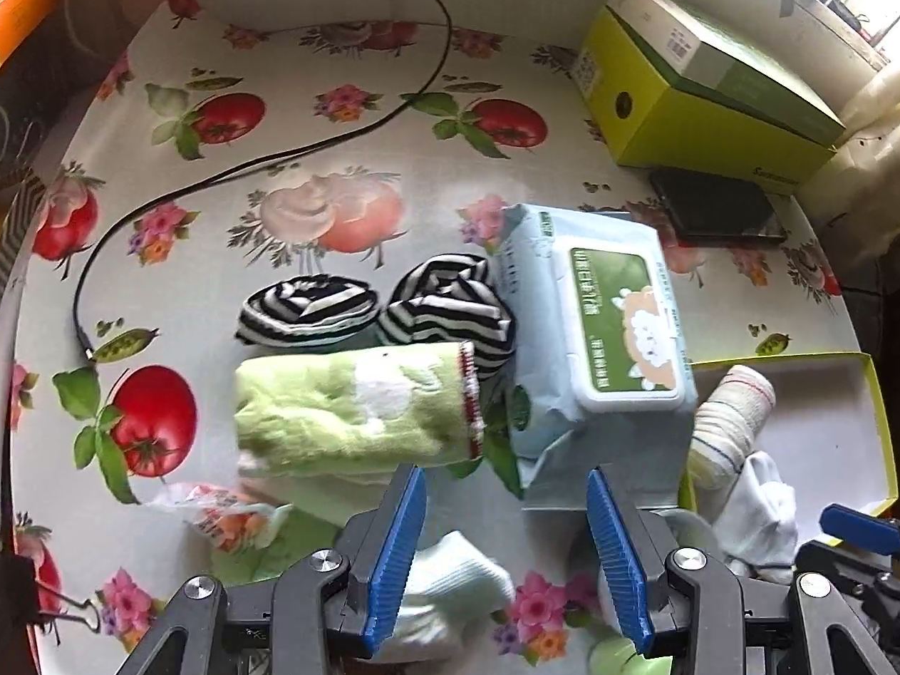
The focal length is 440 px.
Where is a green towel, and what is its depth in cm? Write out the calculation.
Pixel: (360, 412)
Opposite edges: (353, 350), (364, 474)
Size in pixels = sqrt((364 - 353)^2 + (474 - 350)^2) = 124 px
Real size: about 5.5 cm
Distance = focal length * real size / size in pixels = 440 * 5.5 / 124 = 19.5 cm
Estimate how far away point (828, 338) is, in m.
0.365
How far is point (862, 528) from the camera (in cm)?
17.6
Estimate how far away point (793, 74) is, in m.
0.324
